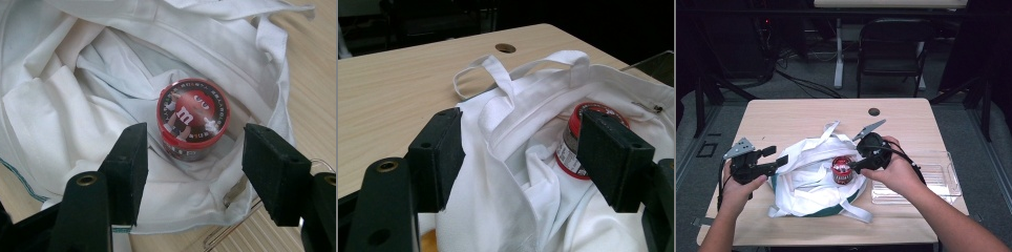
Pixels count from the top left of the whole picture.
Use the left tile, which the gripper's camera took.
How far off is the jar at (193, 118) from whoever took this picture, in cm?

about 19 centimeters

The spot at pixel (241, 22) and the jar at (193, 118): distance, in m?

about 0.12 meters

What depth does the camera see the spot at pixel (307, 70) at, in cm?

about 30 centimeters

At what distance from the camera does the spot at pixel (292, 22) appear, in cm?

about 33 centimeters

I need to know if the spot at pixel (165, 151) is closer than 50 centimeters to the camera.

yes

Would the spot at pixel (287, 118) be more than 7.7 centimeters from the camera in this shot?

yes

